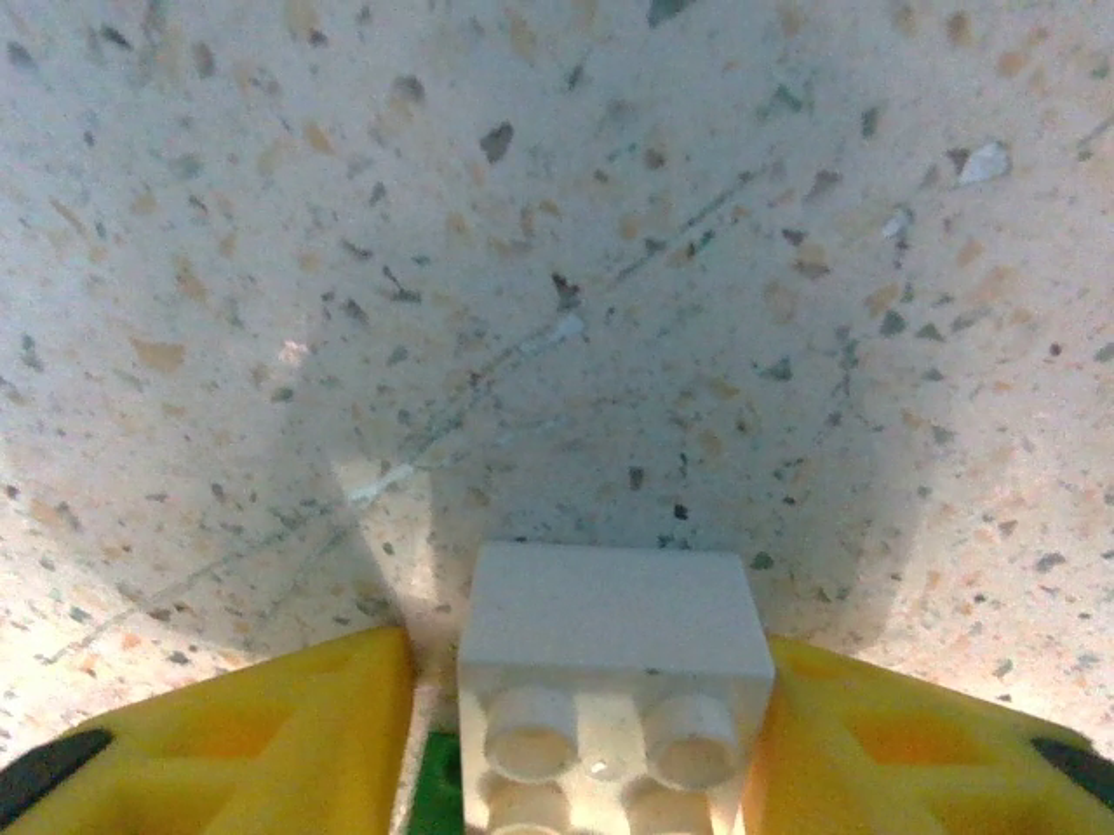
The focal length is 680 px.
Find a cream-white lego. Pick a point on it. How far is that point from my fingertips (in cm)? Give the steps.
Where the fingertips would meet: pixel (566, 665), depth ≈ 9.3 cm
Cream-white lego: pixel (617, 668), depth ≈ 6.6 cm
Forward = object depth − fingertip depth = 6.6 − 9.3 = -2.7 cm
Right of the fingertips ≈ 0.5 cm
Down from the fingertips ≈ -0.9 cm
Straight-line distance = √(forward² + right² + down²) = √((-2.7)² + 0.5² + (-0.9)²) = 2.9 cm
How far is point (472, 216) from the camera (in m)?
0.064
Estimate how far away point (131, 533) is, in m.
0.084
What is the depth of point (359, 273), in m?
0.067
